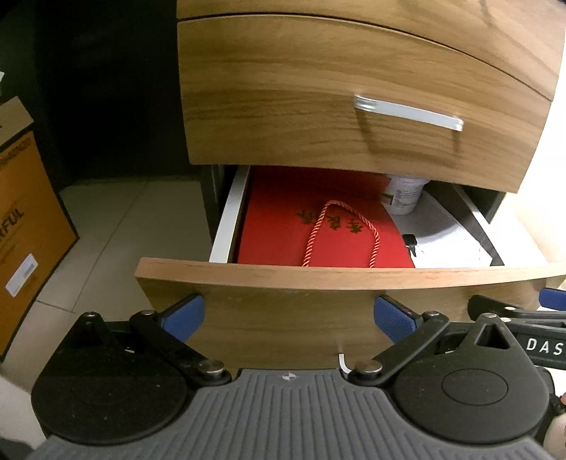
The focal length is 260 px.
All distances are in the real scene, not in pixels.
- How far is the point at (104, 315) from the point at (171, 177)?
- 17.5 inches
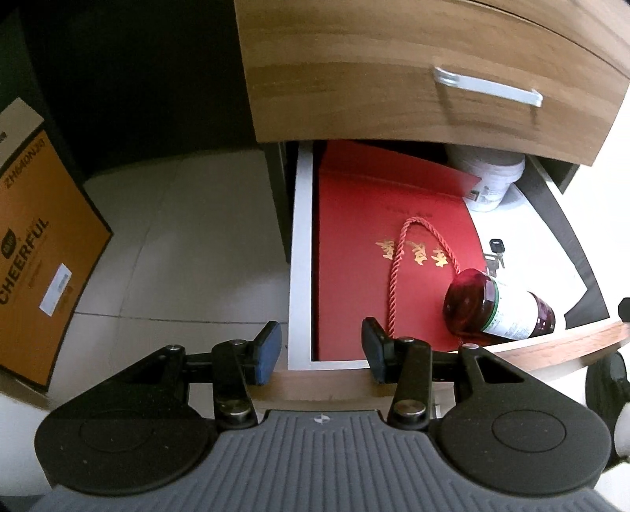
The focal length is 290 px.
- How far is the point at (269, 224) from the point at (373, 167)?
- 11.1 inches
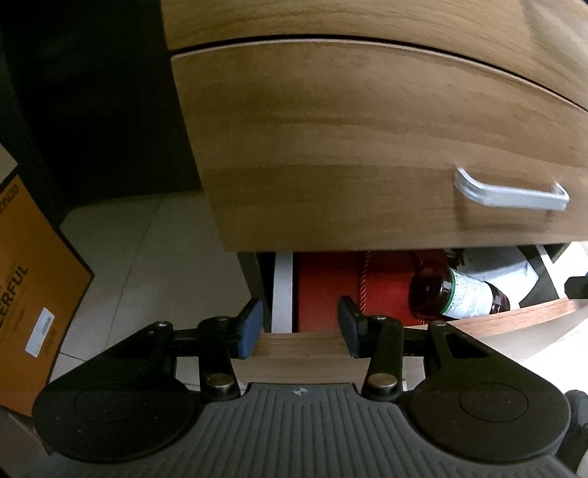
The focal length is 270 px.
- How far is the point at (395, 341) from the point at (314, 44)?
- 4.5 inches
